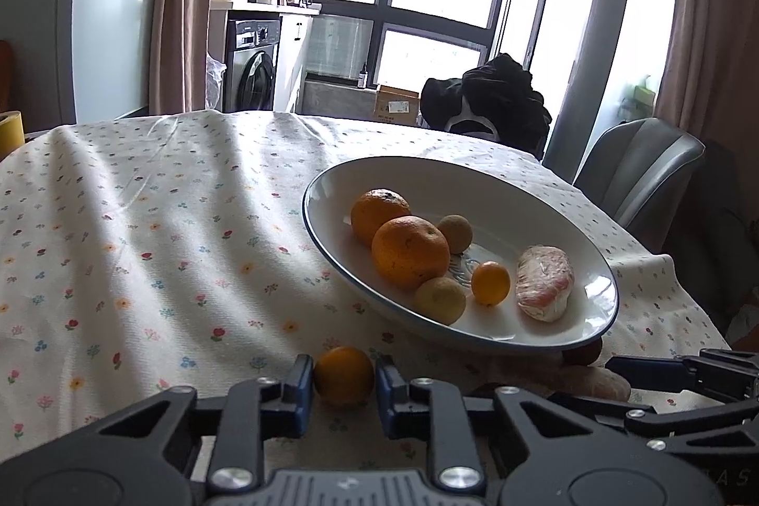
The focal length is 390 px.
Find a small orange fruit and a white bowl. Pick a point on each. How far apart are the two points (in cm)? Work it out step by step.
Small orange fruit: pixel (491, 280), depth ≈ 21.5 cm
White bowl: pixel (508, 218), depth ≈ 29.0 cm
Offset across the image ≈ 6.5 cm
Depth offset = 29.0 − 21.5 = 7.5 cm
Straight-line distance = √(offset across the image² + depth offset²) = √(6.5² + 7.5²) = 9.9 cm
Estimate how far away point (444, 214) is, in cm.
29.6
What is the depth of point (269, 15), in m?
1.653
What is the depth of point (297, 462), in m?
0.136
